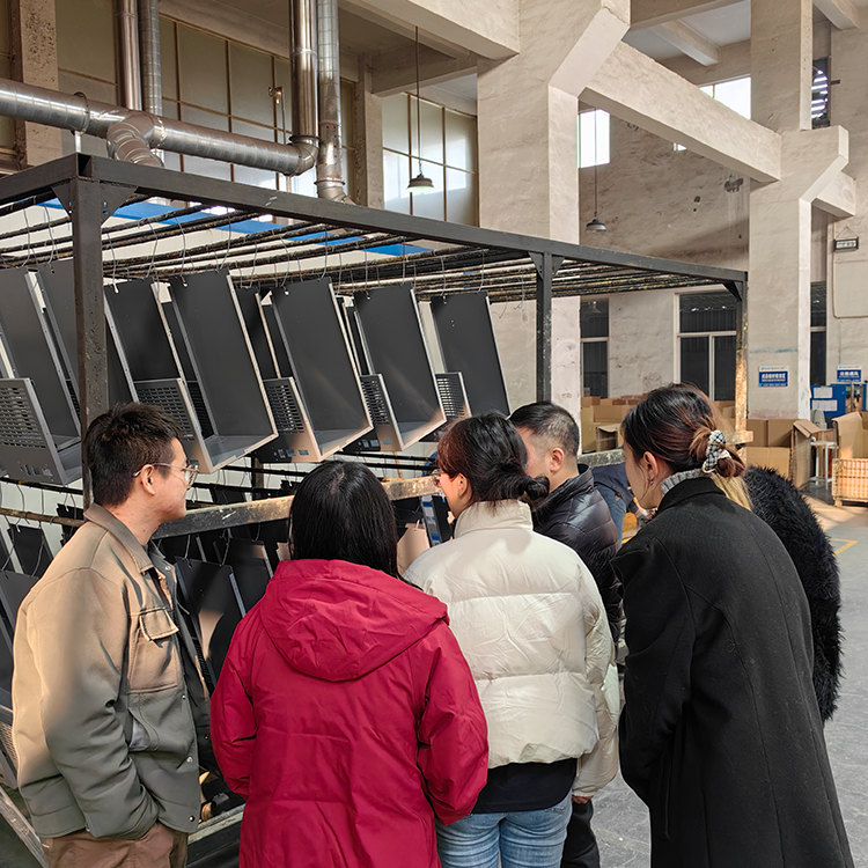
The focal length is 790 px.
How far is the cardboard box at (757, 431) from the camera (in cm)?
1127.3
